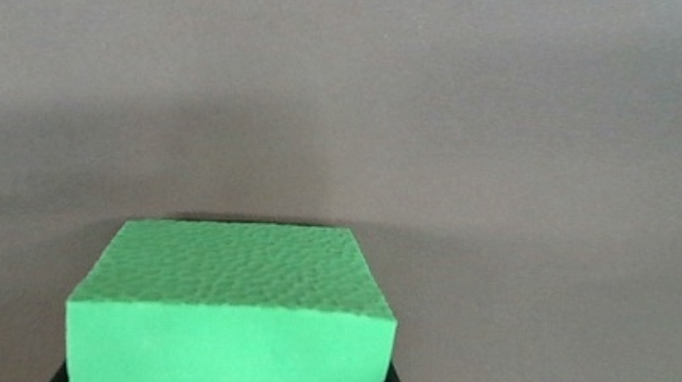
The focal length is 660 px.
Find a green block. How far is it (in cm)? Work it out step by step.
Position in the image: (231, 342)
Edges: (70, 370), (385, 370)
Size in the image = 385 - 70 = 315 px
Real size ~ 5.8 cm
Distance = focal length * real size / size in the image = 660 * 5.8 / 315 = 12.2 cm
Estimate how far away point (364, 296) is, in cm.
12.8
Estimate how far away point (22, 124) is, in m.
0.185
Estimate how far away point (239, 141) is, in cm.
18.3
